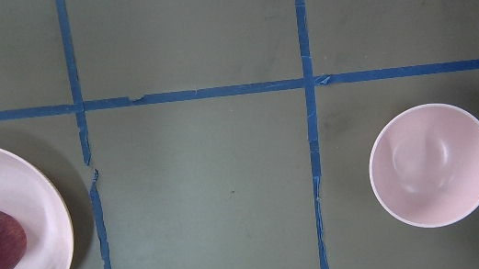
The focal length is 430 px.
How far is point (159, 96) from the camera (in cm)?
44.3
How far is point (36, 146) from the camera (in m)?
0.453
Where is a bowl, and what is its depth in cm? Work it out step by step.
Pixel: (432, 157)
Edge pixels: (432, 104), (432, 227)
Size in pixels = 227 − 104 = 123 px
Physical size ≈ 11.8 cm
Distance = focal length × physical size ÷ size in pixels = 430 × 11.8 ÷ 123 = 41.3 cm
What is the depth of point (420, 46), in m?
0.433
